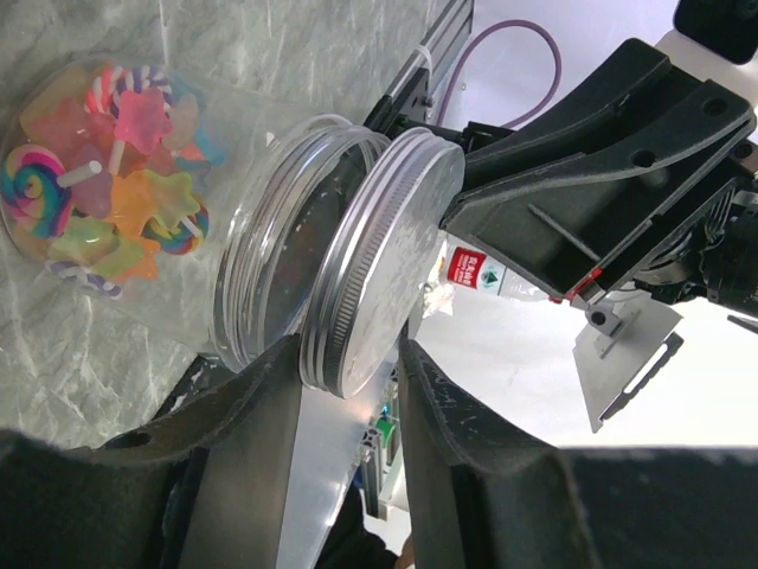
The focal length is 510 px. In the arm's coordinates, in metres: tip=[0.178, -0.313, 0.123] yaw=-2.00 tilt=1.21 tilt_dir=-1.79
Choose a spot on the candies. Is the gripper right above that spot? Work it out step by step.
Candies: pixel (107, 178)
Spot straight below the gripper: (349, 347)
Offset right in the picture ≈ 0.000 m
Offset up in the picture ≈ 0.038 m
Picture right, in the arm's axes = (cos(yaw), sin(yaw)) = (cos(-2.00), sin(-2.00)) = (-0.416, -0.909)
Picture up, in the arm's axes = (-sin(yaw), cos(yaw)) = (0.909, -0.416)
Move = offset right · picture right + offset up · picture up = 0.000 · (-0.416, -0.909) + 0.038 · (0.909, -0.416) = (0.035, -0.016) m
Goal = tip + move = (0.178, -0.313) + (0.035, -0.016) = (0.213, -0.329) m
Length of the move = √(0.035² + (-0.016)²) = 0.038 m
Lined up (within 0.02 m)? 0.038 ≥ 0.02, so no
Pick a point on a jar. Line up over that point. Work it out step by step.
Jar: pixel (225, 296)
Spot straight below the gripper: (349, 347)
Offset right in the picture ≈ -0.013 m
Offset up in the picture ≈ 0.019 m
Picture right, in the arm's axes = (cos(yaw), sin(yaw)) = (cos(-2.00), sin(-2.00)) = (-0.416, -0.909)
Picture up, in the arm's axes = (-sin(yaw), cos(yaw)) = (0.909, -0.416)
Move = offset right · picture right + offset up · picture up = -0.013 · (-0.416, -0.909) + 0.019 · (0.909, -0.416) = (0.023, 0.004) m
Goal = tip + move = (0.178, -0.313) + (0.023, 0.004) = (0.201, -0.309) m
Length of the move = √(0.023² + 0.004²) = 0.023 m
Already lined up (within 0.02 m)? 0.023 ≥ 0.02, so no
